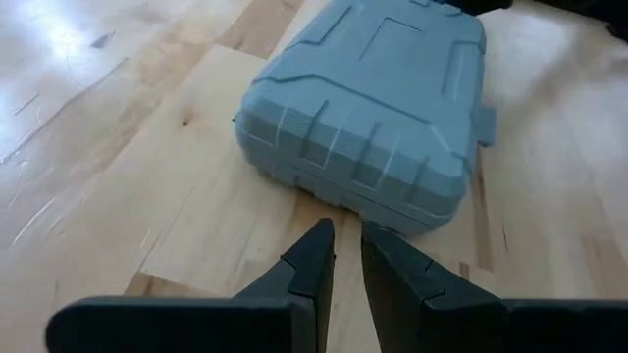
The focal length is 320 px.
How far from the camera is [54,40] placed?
223 mm

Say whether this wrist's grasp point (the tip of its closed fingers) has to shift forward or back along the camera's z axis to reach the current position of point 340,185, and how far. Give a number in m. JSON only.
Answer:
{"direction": "forward", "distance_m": 0.046}

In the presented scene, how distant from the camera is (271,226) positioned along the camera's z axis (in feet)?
0.557

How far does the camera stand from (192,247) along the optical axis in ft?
0.506

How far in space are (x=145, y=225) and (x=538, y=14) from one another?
1.775 ft

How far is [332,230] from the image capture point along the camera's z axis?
0.311ft

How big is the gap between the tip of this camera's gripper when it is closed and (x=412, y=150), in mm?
55

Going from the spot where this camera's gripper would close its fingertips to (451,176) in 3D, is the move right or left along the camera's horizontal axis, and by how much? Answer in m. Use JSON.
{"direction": "right", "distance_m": 0.048}

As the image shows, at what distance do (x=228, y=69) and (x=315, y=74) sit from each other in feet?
0.368

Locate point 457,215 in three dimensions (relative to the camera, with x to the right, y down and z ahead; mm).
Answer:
(88, 22, 197)

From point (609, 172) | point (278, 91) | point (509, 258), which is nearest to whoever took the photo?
point (278, 91)

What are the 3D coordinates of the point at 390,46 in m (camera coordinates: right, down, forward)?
(0.043, -0.078, 0.186)

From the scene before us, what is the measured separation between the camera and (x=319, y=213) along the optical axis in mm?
179

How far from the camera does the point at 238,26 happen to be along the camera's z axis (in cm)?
27.7

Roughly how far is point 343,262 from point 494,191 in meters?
0.123

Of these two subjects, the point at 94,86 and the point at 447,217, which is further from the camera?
the point at 94,86

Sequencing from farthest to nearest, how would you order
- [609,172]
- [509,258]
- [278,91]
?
1. [609,172]
2. [509,258]
3. [278,91]

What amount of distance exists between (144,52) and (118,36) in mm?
28

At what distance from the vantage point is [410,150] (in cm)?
14.0

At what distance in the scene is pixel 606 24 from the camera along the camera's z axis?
45.4 cm

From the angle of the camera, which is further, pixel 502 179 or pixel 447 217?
pixel 502 179

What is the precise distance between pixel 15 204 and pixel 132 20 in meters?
0.175

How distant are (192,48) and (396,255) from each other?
23.8cm

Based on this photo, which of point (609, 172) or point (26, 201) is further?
point (609, 172)

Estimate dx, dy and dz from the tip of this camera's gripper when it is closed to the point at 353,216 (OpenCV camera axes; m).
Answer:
(0.011, 0.002, 0.072)

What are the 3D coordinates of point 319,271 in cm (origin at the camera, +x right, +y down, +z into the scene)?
(0.1, 2.0, 6.9)

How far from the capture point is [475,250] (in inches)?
7.25
